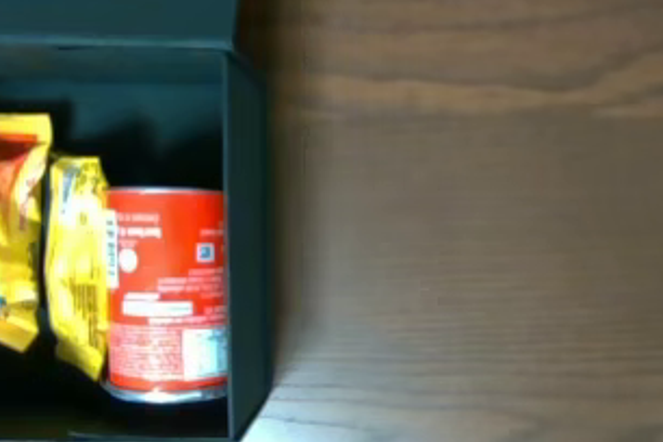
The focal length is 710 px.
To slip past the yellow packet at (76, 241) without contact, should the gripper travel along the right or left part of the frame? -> Right
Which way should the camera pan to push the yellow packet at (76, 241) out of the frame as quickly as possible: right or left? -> Right
